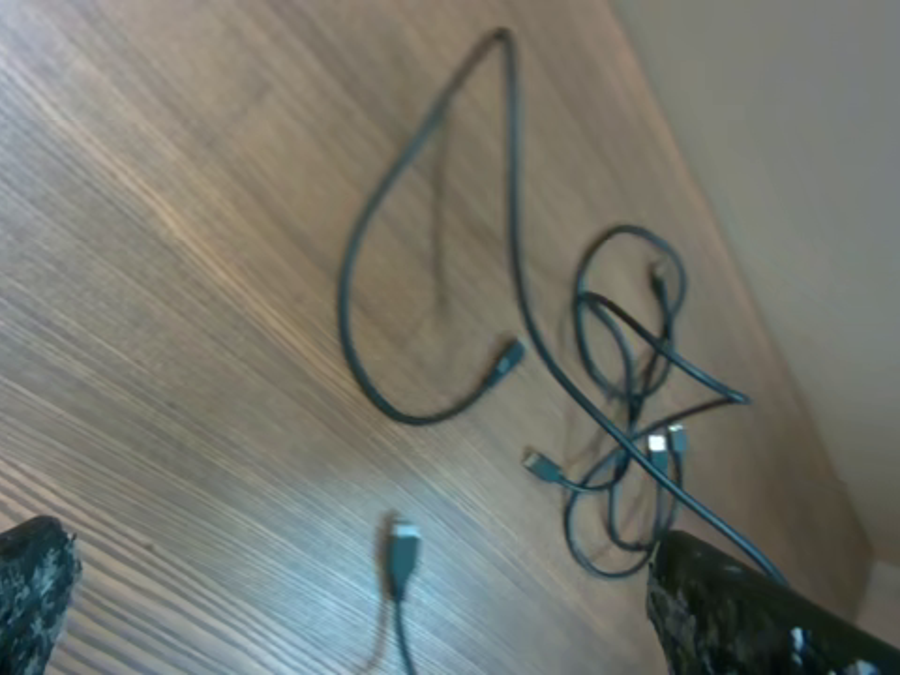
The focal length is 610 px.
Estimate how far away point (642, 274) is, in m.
0.53
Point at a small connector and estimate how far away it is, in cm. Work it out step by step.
Pixel: (402, 544)
Opposite edges: (395, 600), (406, 522)
Apparent span = sqrt((406 - 395)**2 + (600 - 522)**2) = 79 px
True span ~ 5.1 cm
Distance = focal length * true span / apparent span = 610 * 5.1 / 79 = 39.4 cm
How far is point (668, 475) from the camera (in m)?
0.57
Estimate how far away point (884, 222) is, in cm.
50.2
